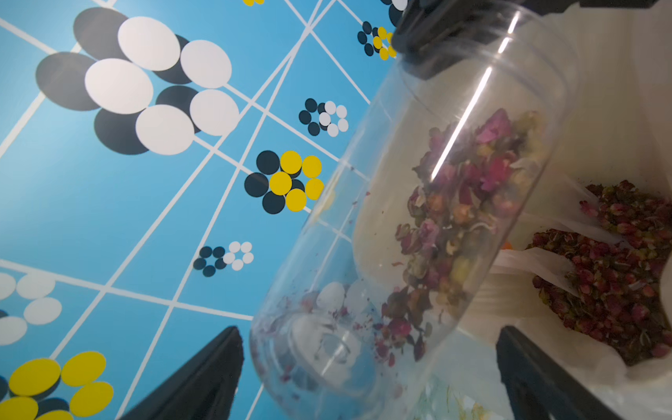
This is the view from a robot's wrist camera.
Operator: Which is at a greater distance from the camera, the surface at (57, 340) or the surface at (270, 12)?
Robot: surface at (270, 12)
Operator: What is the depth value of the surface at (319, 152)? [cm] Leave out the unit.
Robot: 43.6
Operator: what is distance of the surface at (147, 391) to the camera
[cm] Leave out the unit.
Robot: 35.4
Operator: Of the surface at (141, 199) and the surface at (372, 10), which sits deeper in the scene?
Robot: surface at (372, 10)
